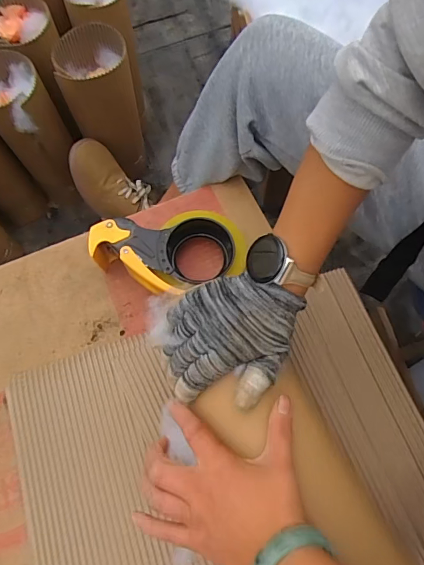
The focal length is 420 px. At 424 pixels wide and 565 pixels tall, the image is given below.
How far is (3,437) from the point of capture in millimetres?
440

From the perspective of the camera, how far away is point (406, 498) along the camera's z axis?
41.8 cm

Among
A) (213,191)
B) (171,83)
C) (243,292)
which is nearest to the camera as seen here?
(243,292)

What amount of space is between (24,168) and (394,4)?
616mm

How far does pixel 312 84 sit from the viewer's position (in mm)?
405

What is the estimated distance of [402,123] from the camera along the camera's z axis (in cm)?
27.7

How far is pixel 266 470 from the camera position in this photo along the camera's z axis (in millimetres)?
307

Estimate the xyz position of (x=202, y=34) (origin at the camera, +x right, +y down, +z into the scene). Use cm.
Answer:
(-2.2, -58.3, 94.6)

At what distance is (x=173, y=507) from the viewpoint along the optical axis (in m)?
0.312

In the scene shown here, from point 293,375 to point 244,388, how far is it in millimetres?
131

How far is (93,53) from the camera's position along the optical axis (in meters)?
0.587

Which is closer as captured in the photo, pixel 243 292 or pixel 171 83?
pixel 243 292

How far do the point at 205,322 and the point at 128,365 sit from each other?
0.452ft

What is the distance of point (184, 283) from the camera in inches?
17.79

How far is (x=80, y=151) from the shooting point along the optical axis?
0.612m

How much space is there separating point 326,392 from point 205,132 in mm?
331

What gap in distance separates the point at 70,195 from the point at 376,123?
62.5cm

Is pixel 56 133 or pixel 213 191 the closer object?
pixel 213 191

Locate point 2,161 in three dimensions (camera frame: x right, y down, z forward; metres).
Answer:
(-0.327, -0.190, 0.634)

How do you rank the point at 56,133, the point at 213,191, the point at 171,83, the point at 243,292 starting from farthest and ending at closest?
1. the point at 171,83
2. the point at 56,133
3. the point at 213,191
4. the point at 243,292

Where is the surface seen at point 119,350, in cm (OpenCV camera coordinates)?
(-10.1, 7.4, 45.7)

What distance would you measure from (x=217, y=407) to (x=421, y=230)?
27.0cm

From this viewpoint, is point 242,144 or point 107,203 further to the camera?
point 107,203
